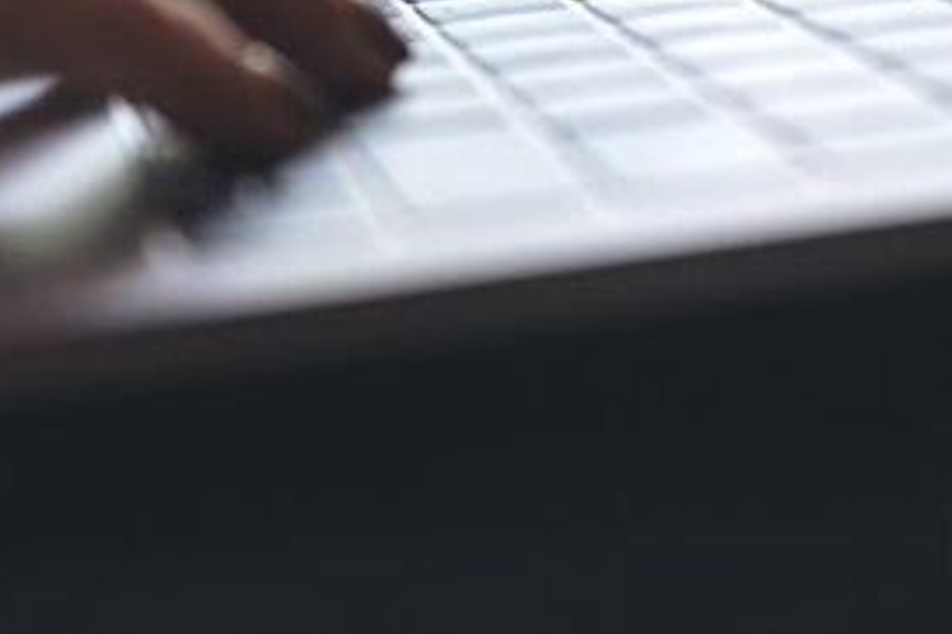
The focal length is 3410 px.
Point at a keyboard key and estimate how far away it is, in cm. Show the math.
Position in the image: (680, 152)
Opposite edges: (579, 145), (785, 162)
Size in the image = √((785 - 579)² + (162 - 145)²) = 207 px
True size ≈ 2.0 cm
Depth = focal length × true size / size in the image = 3410 × 2.0 / 207 = 32.9 cm
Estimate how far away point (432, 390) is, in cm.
32.0
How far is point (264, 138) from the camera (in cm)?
34.3
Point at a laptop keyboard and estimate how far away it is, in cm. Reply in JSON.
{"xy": [712, 61], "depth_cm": 37.5}
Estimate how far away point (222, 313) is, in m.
0.30
